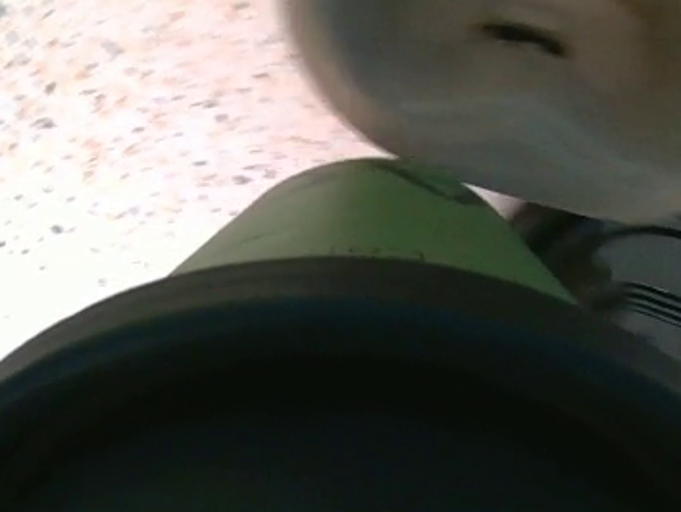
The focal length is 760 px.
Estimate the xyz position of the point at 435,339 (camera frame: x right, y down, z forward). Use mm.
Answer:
(8, 7, 60)

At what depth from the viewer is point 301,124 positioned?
0.250 meters

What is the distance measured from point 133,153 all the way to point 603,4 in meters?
0.155

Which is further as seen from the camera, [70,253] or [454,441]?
[70,253]

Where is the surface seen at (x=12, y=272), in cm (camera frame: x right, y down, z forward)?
(-12.1, 0.6, 27.5)

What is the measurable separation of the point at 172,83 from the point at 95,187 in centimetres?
4.6

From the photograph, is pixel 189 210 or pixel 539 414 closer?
pixel 539 414

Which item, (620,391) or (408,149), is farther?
(408,149)

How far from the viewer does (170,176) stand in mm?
259

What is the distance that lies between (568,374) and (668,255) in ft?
0.512

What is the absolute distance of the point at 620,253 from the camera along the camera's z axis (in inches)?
7.96

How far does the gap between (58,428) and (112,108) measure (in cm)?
20.8

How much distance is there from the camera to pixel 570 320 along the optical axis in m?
0.062

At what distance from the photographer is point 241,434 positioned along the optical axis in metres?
0.062

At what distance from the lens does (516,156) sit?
15.1cm

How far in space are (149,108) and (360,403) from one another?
211 millimetres

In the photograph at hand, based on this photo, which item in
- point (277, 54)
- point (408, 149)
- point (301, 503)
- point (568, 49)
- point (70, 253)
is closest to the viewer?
point (301, 503)

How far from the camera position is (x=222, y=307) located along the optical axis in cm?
6.1

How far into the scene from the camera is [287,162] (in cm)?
25.3

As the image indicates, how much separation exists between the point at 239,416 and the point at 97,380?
1.2 centimetres

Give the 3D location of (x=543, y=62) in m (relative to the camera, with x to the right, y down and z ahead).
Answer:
(0.045, -0.043, 0.171)

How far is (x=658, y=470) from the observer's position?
2.50 inches

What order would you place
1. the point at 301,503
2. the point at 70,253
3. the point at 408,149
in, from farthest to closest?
the point at 70,253 → the point at 408,149 → the point at 301,503
